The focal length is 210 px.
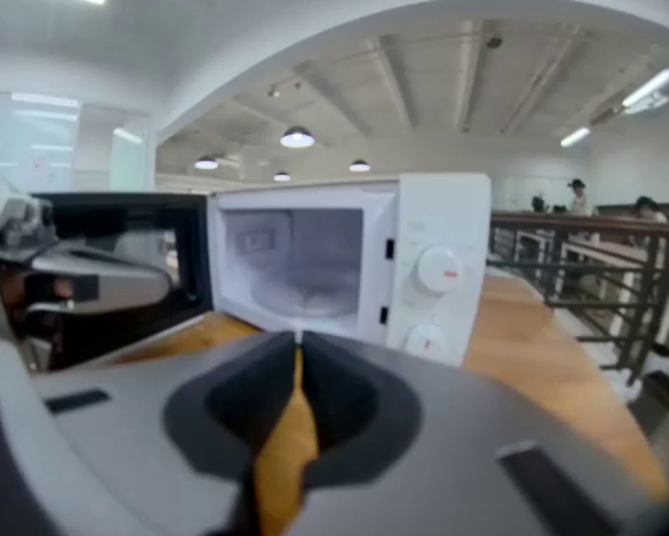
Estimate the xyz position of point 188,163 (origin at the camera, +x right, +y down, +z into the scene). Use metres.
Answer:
(-3.671, -2.594, 4.079)

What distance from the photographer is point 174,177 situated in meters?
3.880

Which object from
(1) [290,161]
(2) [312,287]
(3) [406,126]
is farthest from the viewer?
(1) [290,161]

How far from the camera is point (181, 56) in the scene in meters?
1.471

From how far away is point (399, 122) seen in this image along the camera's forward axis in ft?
14.339

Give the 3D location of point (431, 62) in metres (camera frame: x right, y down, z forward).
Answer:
(1.754, -3.165, 2.350)

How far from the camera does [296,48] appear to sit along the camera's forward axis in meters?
0.942

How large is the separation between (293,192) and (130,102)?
10.967 feet

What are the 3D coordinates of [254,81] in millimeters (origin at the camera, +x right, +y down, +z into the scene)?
(-629, -1557, 1259)

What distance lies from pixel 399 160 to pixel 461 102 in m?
2.004

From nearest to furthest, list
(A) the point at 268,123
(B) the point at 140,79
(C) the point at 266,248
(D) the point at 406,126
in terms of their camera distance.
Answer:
(C) the point at 266,248
(B) the point at 140,79
(A) the point at 268,123
(D) the point at 406,126

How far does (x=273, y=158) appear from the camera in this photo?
531.2 centimetres

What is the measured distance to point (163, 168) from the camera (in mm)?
3585

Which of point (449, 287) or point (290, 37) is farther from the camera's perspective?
point (290, 37)

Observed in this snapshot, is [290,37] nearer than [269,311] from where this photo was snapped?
No

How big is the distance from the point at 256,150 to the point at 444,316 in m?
6.154

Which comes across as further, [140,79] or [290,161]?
[290,161]

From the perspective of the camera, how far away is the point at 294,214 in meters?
0.567

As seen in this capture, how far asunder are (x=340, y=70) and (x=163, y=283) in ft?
13.680

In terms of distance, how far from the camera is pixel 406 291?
0.205m

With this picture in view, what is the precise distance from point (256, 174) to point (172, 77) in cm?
358.2

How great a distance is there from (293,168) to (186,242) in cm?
610.1

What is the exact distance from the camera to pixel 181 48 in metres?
1.440
